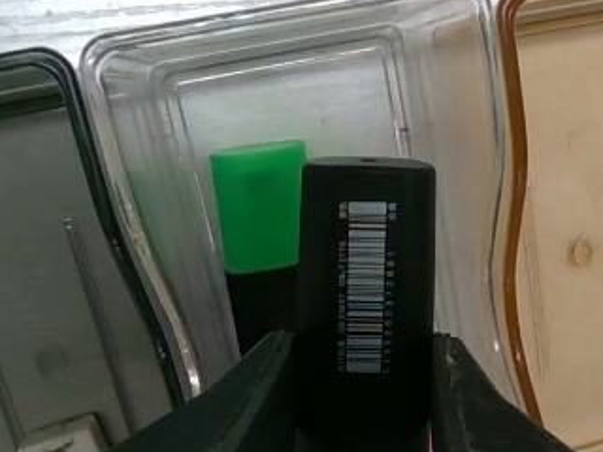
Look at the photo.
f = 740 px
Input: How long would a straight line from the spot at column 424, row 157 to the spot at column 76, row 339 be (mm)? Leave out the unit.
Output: 114
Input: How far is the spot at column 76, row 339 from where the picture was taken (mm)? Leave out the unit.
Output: 219
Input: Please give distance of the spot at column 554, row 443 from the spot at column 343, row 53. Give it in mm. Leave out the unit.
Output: 146
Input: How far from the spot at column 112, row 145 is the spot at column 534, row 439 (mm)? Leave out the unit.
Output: 98
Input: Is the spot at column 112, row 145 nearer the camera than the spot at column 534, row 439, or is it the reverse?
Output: spot at column 534, row 439
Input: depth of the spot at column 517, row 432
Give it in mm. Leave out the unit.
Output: 89
